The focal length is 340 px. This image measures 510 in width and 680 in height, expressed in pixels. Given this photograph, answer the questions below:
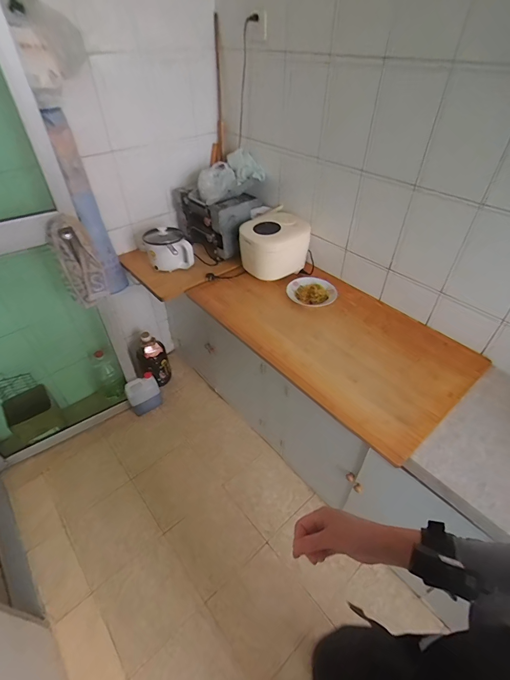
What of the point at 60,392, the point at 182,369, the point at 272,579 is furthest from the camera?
the point at 182,369

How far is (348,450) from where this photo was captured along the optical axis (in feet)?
3.95

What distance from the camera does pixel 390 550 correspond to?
43.2 centimetres

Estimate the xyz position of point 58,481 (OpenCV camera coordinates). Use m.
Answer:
(-0.899, 0.648, 1.534)

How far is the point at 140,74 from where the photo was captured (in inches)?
55.27

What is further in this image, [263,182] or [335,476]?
[263,182]

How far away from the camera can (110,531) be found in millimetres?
1393

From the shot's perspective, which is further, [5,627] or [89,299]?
[89,299]

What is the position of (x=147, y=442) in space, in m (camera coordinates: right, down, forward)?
(-0.551, 0.522, 1.715)

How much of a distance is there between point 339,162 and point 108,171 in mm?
953

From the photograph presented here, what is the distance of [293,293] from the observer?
53.58 inches

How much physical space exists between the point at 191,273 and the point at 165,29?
97.1 centimetres

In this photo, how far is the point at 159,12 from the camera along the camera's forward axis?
1.32 m

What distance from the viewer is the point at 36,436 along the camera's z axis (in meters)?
1.59

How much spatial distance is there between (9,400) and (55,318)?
0.41 meters

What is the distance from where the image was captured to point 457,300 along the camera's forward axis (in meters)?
1.18

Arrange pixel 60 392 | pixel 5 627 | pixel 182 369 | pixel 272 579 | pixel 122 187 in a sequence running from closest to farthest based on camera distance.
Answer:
pixel 5 627, pixel 272 579, pixel 122 187, pixel 60 392, pixel 182 369

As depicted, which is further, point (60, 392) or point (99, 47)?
point (60, 392)

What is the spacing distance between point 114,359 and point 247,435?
811mm

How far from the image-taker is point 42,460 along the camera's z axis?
1601 mm

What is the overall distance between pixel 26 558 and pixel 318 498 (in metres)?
1.18

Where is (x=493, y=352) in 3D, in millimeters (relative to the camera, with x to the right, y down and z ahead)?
(820, 43, 1154)

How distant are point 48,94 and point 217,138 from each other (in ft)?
2.44
